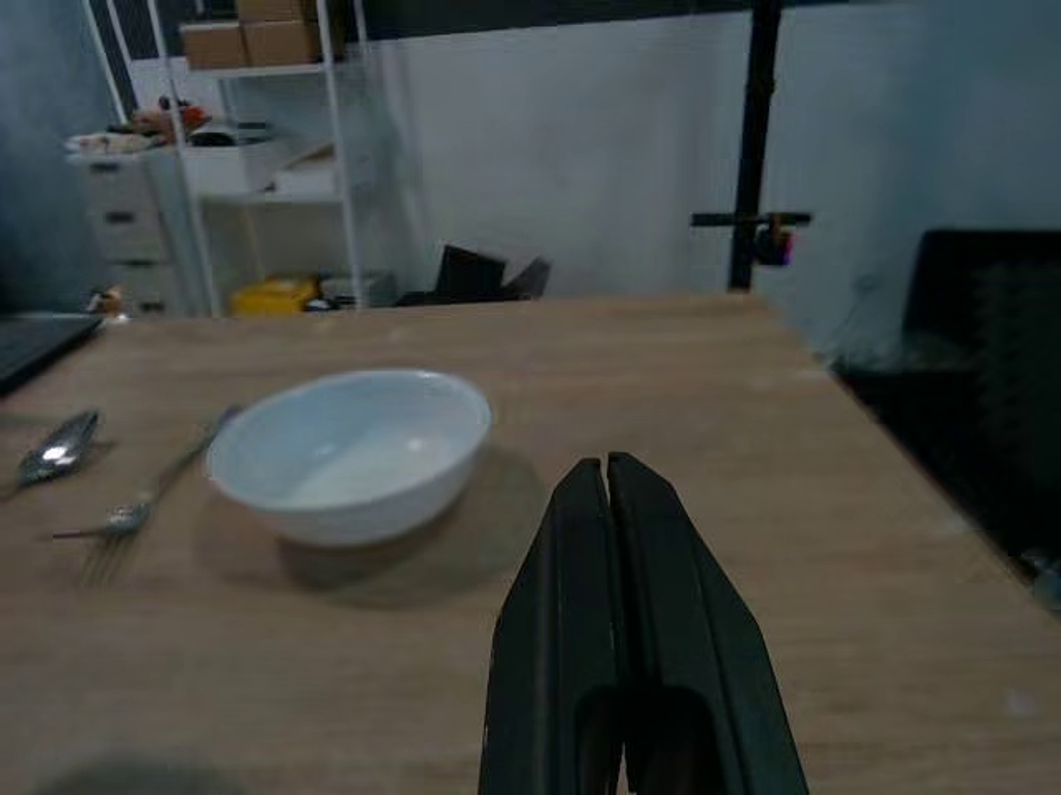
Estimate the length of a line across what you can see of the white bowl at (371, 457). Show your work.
Real span ≈ 13.8 cm
Opposite edges: (213, 486), (489, 436)
Span in the image = sqrt((489 - 213)^2 + (486 - 436)^2) = 280 px
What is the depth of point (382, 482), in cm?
39.7
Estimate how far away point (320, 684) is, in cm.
27.7
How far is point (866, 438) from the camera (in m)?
0.413
